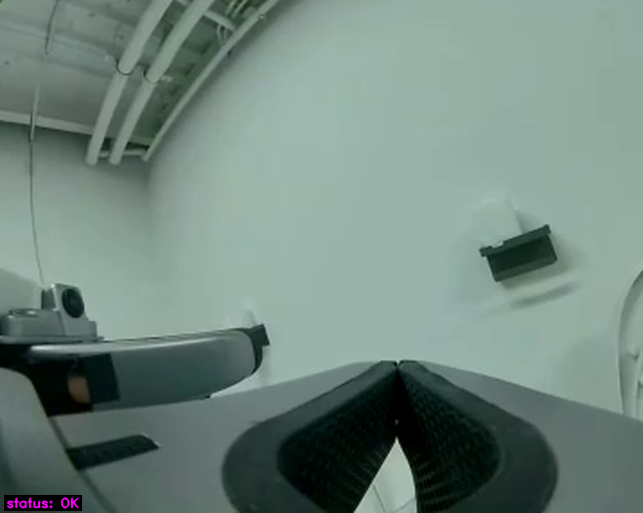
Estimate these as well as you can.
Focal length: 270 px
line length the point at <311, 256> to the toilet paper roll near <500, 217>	67.5 centimeters
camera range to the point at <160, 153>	203.5 centimeters
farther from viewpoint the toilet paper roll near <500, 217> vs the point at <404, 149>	the point at <404, 149>
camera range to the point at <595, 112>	39.6 centimeters
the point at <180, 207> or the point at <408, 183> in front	the point at <408, 183>
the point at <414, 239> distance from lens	76.1 centimeters
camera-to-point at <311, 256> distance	102.8 centimeters
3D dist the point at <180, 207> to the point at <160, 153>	66.0 centimeters
